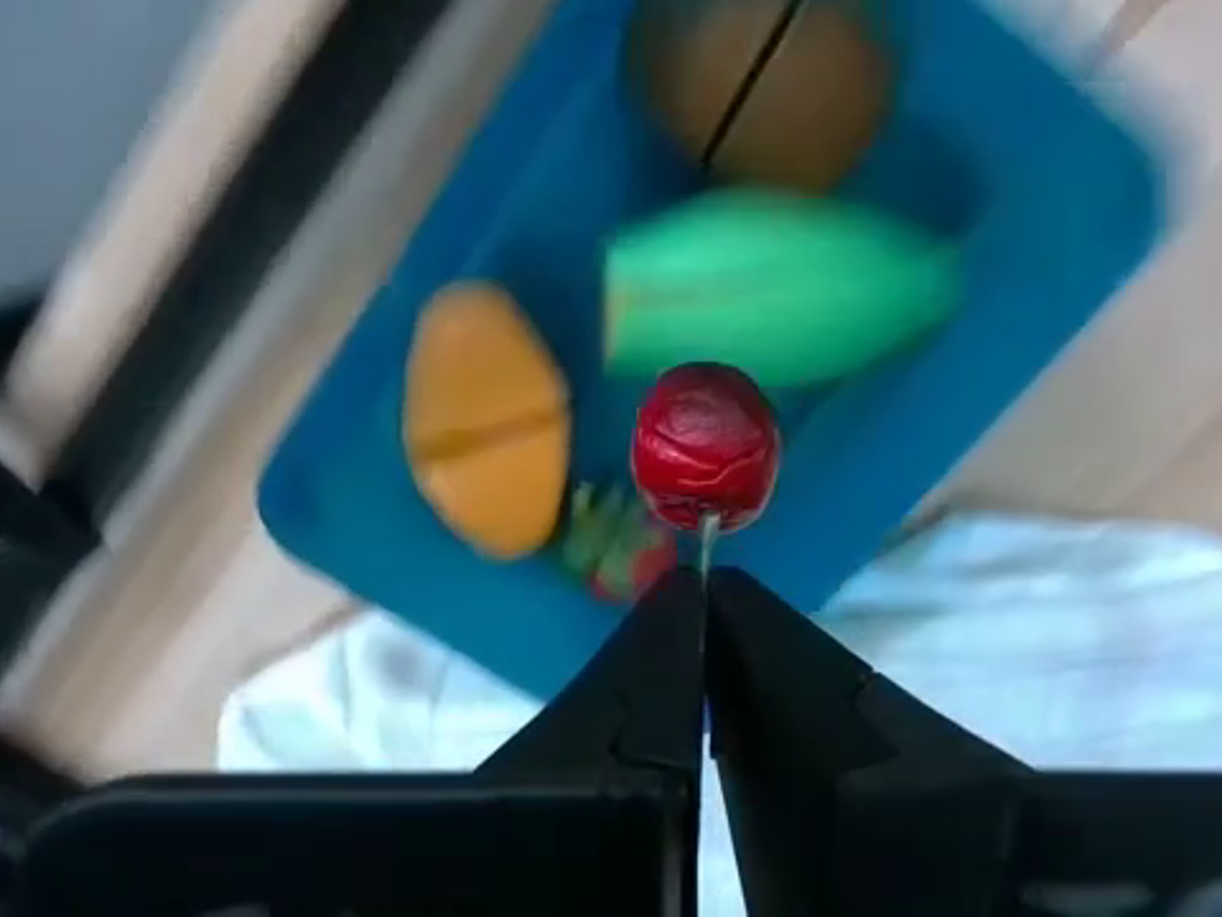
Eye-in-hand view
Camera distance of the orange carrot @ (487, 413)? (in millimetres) 215 millimetres
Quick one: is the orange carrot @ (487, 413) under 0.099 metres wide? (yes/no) yes
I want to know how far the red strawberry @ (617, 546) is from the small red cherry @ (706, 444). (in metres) 0.135 metres
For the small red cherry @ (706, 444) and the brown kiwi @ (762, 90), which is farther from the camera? the brown kiwi
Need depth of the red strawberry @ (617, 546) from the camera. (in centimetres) 24.0 centimetres
